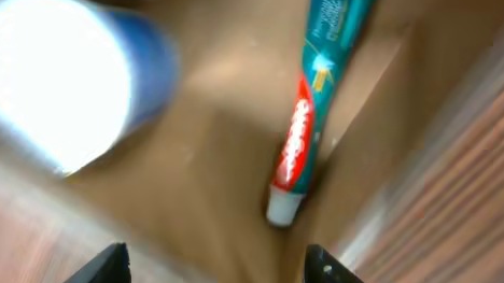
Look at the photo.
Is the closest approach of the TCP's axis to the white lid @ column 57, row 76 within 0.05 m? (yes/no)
no
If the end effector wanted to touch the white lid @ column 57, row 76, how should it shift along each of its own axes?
0.069 m left, 0.029 m up, 0.077 m forward
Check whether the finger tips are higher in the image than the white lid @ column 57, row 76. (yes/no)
no
